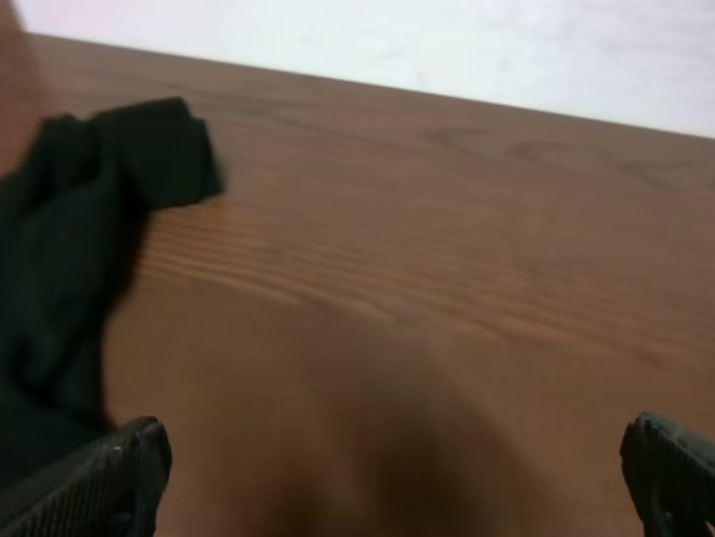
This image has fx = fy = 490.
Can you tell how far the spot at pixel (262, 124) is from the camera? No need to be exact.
Around 0.49 meters.

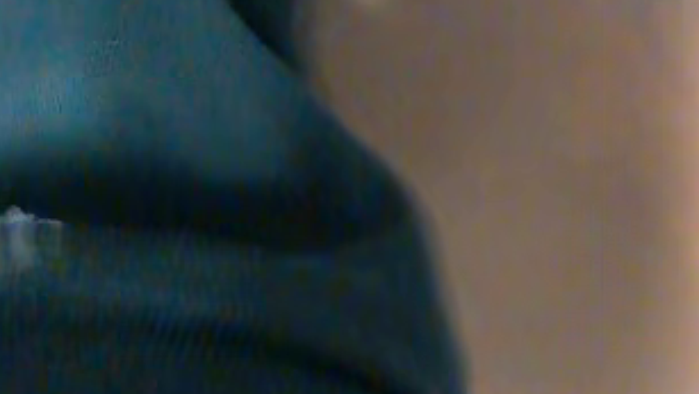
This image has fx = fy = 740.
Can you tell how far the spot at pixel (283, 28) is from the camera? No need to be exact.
Around 0.18 meters.

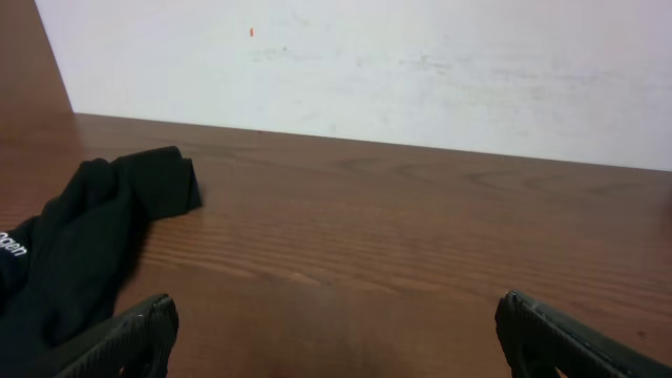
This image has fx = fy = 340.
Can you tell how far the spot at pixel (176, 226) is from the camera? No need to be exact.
Around 0.38 meters.

